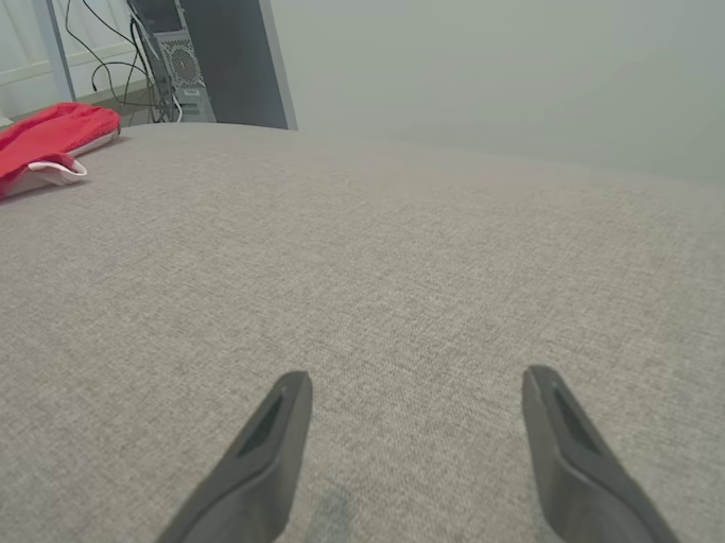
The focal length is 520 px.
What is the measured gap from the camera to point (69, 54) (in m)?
2.439

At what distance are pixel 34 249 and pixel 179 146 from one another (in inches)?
6.86

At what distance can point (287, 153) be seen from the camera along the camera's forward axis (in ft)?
1.193

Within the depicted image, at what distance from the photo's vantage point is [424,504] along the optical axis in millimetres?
107

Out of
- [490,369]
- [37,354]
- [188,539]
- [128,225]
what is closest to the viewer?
[188,539]

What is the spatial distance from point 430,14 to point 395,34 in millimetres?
59

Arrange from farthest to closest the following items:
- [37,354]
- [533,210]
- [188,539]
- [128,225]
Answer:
[128,225] → [533,210] → [37,354] → [188,539]

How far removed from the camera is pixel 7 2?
7.101 ft

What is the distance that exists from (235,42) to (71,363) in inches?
61.55

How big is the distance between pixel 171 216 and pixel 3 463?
0.508ft

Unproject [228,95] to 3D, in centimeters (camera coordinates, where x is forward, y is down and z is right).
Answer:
(155.4, -47.8, -36.4)

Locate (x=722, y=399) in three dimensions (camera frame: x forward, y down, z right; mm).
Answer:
(118, 31, 88)

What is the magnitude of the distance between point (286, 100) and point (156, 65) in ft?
2.609

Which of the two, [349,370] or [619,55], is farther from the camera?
[619,55]

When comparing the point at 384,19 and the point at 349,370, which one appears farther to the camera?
the point at 384,19

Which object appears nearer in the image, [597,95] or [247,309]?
[247,309]

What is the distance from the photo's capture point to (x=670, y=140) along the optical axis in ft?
1.686

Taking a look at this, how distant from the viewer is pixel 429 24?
2.111ft

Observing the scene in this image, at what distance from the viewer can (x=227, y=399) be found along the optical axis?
0.485ft

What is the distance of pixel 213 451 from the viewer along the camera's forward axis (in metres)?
0.131

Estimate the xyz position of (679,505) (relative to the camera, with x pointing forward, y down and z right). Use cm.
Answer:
(9.5, 4.7, 6.4)

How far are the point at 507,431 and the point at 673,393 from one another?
4.3 centimetres

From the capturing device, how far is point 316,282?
0.196 m
